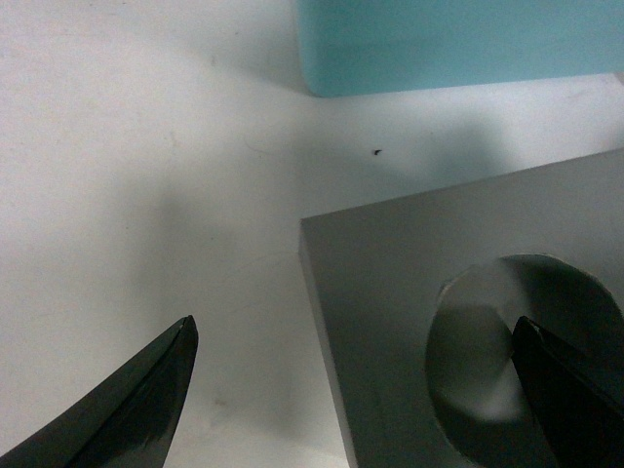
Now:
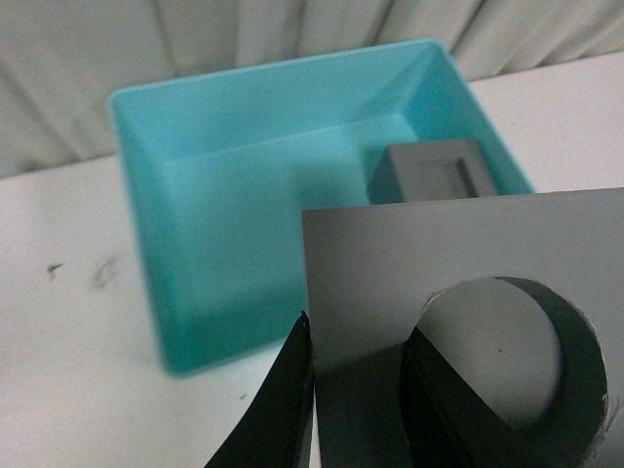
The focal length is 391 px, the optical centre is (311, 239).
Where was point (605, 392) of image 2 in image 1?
moved
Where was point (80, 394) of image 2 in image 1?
[104, 85]
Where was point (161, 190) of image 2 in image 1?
out of view
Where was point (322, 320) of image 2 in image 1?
moved
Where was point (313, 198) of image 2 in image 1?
out of view
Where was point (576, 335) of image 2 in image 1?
on the gripper
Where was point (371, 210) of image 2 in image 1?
moved
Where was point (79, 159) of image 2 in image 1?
out of view
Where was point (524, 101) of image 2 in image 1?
out of view
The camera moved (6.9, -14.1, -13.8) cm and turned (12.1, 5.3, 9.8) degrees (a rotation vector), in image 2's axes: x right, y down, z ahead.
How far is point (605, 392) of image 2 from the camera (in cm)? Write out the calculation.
In image 1: it moved, so can't triangulate
Depth ≈ 9.2 cm
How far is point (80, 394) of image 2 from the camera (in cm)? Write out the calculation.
In image 1: (104, 85)
Lens distortion: small
Corrected for the turn = (104, 85) rotated by (-12.1, -5.3, -9.8) degrees = (50, 208)
Shift in y = 208 − 394 = -186 px
Pixels from centre = 208 − 239 = -31 px
Depth = (focal length × move down − pixels from centre × move ahead) / shift = (391 × (-14.1) − (-31) × (-13.8)) / (-186) = (-5513.1 − 427.8) / (-186) = -5940.9 / (-186) = 31.9 cm
